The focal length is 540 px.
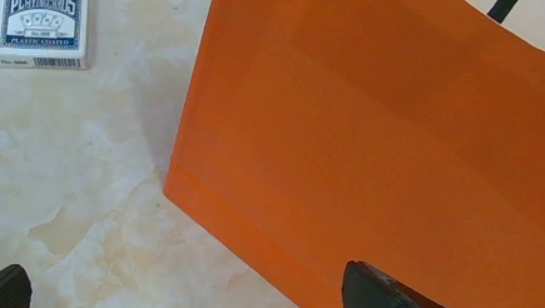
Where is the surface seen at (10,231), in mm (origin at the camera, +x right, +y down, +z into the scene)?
(-173, 50, 333)

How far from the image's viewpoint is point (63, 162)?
36.2cm

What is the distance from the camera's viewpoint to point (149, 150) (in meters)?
0.383

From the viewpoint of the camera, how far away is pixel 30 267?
12.92 inches

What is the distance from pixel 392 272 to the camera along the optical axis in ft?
0.813

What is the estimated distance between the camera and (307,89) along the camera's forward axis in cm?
19.1

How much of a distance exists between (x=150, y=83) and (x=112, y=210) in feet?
0.342

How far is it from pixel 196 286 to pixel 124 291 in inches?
1.88

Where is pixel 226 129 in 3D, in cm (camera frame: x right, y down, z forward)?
(-2.2, -1.1, 24.9)

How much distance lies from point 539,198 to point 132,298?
25.5 cm

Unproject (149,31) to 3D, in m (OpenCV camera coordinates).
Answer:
(-0.097, -0.095, 0.421)

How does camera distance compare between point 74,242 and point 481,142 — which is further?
point 74,242

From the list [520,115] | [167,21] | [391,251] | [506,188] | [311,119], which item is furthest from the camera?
[167,21]

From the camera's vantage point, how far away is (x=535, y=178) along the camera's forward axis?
0.157 meters

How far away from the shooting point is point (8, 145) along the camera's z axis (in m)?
0.355

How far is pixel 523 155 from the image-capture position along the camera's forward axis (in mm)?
155

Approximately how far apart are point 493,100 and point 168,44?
0.314m

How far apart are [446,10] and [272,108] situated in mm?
87

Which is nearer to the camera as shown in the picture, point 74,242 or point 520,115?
point 520,115

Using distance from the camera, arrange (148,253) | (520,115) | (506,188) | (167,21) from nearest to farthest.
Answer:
1. (520,115)
2. (506,188)
3. (148,253)
4. (167,21)

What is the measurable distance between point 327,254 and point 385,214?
0.068 metres

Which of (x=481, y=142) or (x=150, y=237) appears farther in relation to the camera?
(x=150, y=237)

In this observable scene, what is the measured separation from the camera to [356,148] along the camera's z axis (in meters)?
0.198
